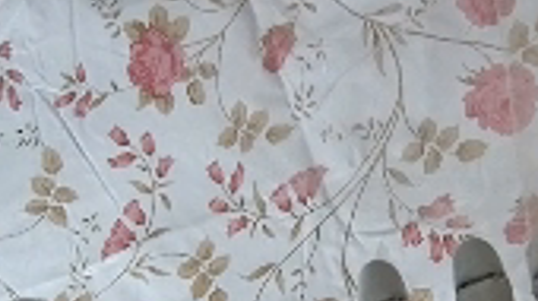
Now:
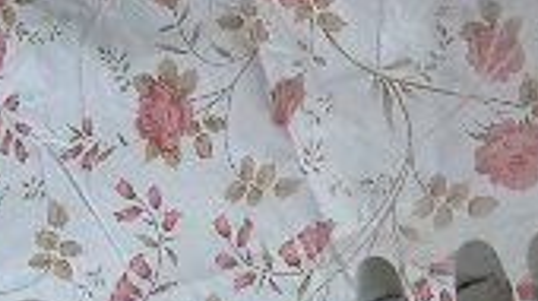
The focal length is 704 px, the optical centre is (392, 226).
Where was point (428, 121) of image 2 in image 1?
[419, 67]
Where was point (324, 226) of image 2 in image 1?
[315, 172]
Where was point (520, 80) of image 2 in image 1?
[510, 24]
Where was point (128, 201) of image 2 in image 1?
[121, 147]
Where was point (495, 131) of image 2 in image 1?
[485, 76]
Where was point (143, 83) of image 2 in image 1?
[135, 30]
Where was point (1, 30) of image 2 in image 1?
out of view
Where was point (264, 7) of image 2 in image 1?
out of view
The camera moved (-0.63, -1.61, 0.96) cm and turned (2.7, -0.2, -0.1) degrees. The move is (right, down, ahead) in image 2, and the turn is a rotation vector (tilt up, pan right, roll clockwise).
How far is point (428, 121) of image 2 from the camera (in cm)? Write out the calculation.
Match in image 1: (419, 67)
Lens distortion: small, but non-square pixels can throw off triangulation
Depth by eye ≈ 61.8 cm
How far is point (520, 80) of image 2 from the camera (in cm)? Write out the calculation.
Match in image 1: (510, 24)
Lens distortion: small, but non-square pixels can throw off triangulation
Depth by eye ≈ 60.6 cm
